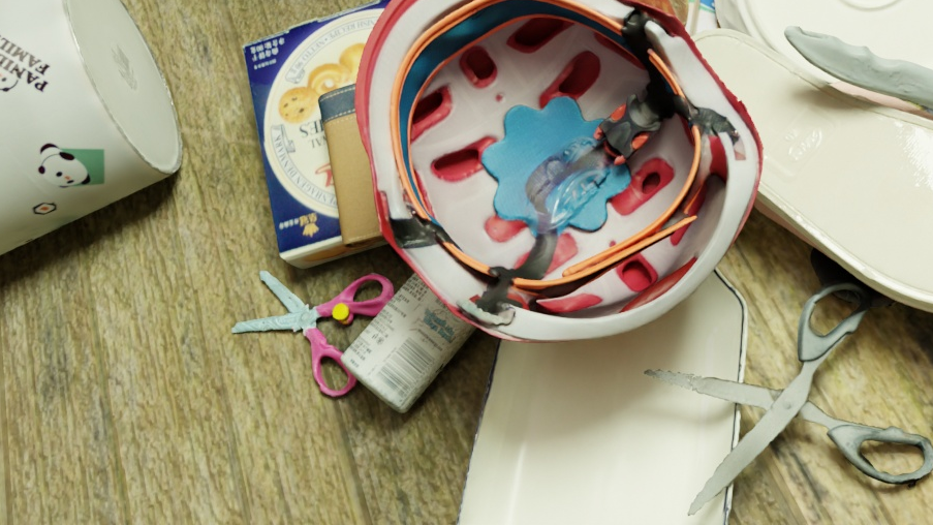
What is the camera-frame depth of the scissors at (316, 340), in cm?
69.0
